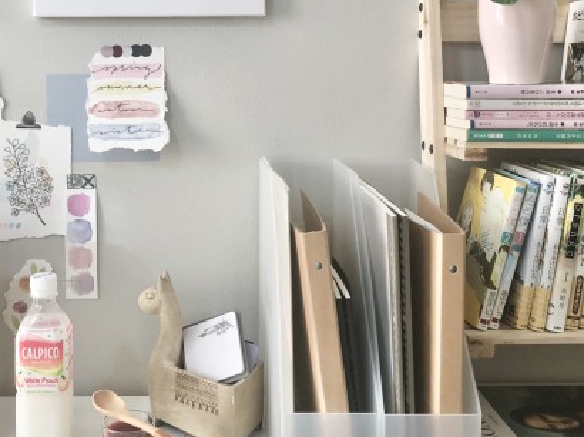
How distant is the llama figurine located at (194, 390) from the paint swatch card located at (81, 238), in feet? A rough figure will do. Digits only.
1
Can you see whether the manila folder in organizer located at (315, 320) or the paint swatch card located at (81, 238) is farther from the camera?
paint swatch card
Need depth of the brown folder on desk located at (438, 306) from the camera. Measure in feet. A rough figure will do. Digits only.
5
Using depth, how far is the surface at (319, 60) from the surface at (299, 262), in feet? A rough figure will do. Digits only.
1
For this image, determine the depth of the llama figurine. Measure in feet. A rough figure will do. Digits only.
5
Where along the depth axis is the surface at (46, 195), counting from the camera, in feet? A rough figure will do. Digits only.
6
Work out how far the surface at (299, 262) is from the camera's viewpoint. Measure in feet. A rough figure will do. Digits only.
5
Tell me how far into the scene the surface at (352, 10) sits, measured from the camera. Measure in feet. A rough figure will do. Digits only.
5
